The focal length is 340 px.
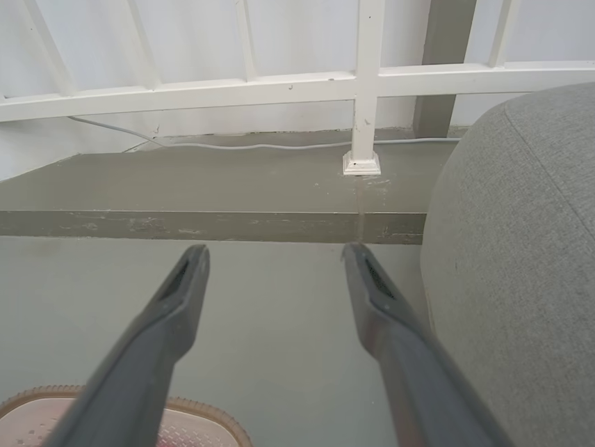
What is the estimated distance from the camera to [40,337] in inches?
20.32

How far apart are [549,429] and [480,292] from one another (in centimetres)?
10.4

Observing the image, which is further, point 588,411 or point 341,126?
point 341,126

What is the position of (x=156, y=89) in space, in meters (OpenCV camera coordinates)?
(-0.271, -0.257, 0.627)

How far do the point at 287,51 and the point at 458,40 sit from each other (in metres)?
0.361

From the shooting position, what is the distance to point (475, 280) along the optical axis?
280mm

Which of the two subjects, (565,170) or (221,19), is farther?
(221,19)

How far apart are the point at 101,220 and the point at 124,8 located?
397 mm

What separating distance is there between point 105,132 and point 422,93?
761mm

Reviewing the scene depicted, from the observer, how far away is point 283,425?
408mm

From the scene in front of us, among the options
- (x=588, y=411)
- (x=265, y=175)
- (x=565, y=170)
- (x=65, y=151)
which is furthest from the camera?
(x=65, y=151)

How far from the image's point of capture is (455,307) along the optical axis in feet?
1.028

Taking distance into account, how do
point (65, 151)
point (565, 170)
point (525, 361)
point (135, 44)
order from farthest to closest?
point (65, 151) > point (135, 44) > point (565, 170) > point (525, 361)

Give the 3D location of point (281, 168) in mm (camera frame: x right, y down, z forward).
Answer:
(-34, -118, 729)

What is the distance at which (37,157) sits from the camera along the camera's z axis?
0.805 m

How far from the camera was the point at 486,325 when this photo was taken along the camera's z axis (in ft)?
0.831

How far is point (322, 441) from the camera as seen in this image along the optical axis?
0.394 m

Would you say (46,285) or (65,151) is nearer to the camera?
(46,285)

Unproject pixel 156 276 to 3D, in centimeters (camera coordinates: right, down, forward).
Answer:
(-26.1, 9.7, 60.3)

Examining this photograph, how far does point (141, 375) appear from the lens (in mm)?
64

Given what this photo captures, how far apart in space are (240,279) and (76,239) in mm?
405

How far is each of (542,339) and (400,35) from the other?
0.756 meters

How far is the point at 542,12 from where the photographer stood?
68.4 cm
